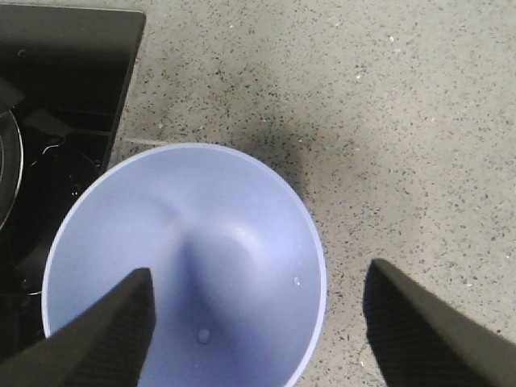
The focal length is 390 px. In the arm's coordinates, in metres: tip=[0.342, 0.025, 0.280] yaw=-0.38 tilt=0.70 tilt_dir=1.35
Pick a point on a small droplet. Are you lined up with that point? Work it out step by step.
Small droplet: at (203, 334)
Where the gripper would land if lowered straight down: (290, 305)
Offset right in the picture: about -0.056 m
Offset up in the picture: about -0.015 m
Picture right, in the arm's axes = (cos(yaw), sin(yaw)) = (cos(-0.38), sin(-0.38)) = (0.929, -0.371)
Picture up, in the arm's axes = (-sin(yaw), cos(yaw)) = (0.371, 0.929)
Move = offset right * picture right + offset up * picture up = -0.056 * (0.929, -0.371) + (-0.015) * (0.371, 0.929) = (-0.058, 0.007) m
Target = tip + move = (0.342, 0.025) + (-0.058, 0.007) = (0.284, 0.032) m
Distance to move = sqrt((-0.058)^2 + 0.007^2) = 0.058 m
Lined up (within 0.02 m)? 0.058 >= 0.02, so no
